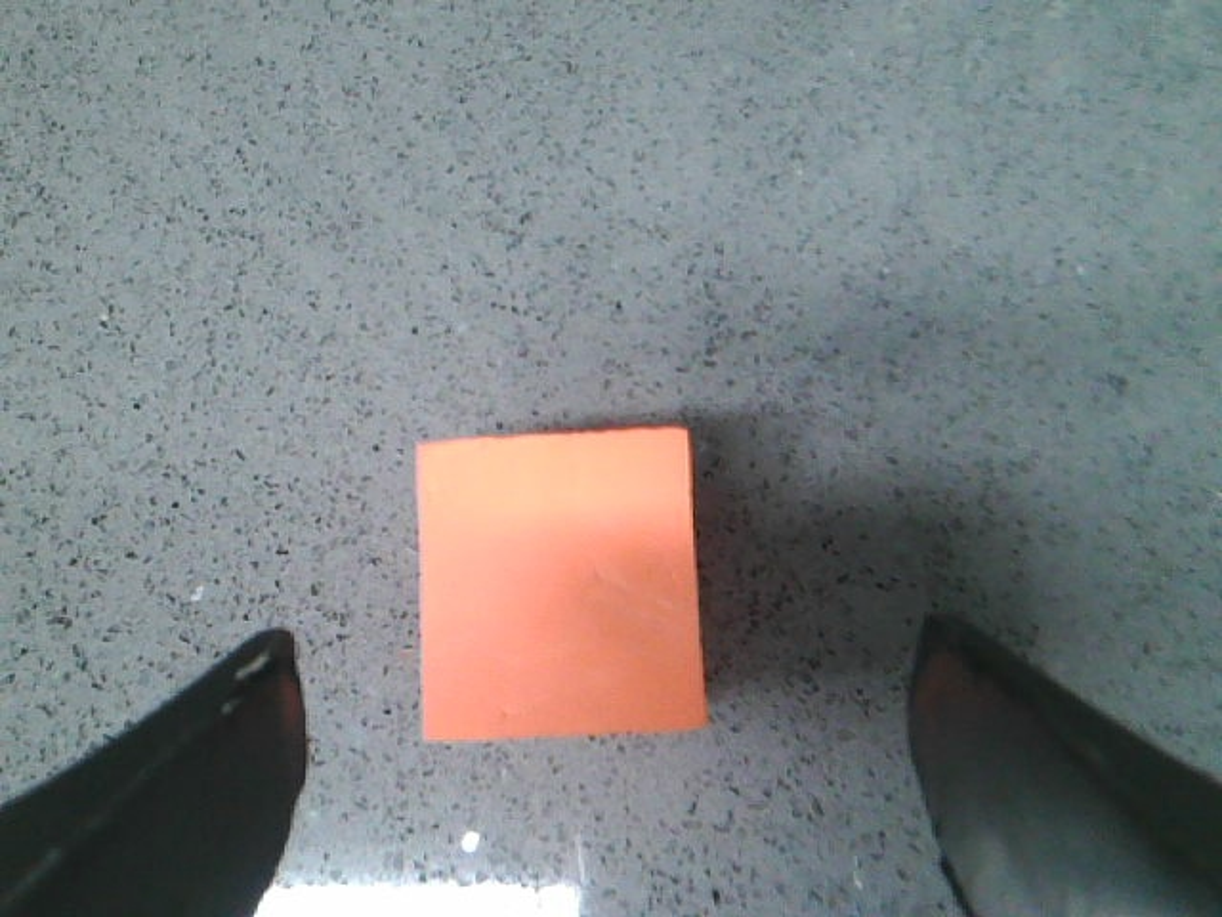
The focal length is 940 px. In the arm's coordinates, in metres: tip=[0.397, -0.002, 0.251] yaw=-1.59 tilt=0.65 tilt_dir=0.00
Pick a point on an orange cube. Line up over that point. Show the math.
Orange cube: at (558, 543)
Spot straight below the gripper: (634, 703)
Error right in the image ~ -0.016 m
Error up in the image ~ 0.033 m
Image right, in the arm's axes = (cos(yaw), sin(yaw)) = (cos(-1.59), sin(-1.59)) = (-0.019, -1.000)
Image up, in the arm's axes = (-sin(yaw), cos(yaw)) = (1.000, -0.019)
Move = error right * image right + error up * image up = -0.016 * (-0.019, -1.000) + 0.033 * (1.000, -0.019) = (0.033, 0.015) m
Goal = tip + move = (0.397, -0.002) + (0.033, 0.015) = (0.430, 0.013) m
Length of the move = sqrt(0.033**2 + 0.015**2) = 0.036 m
Lined up before moving (within 0.02 m)? 0.036 >= 0.02, so no
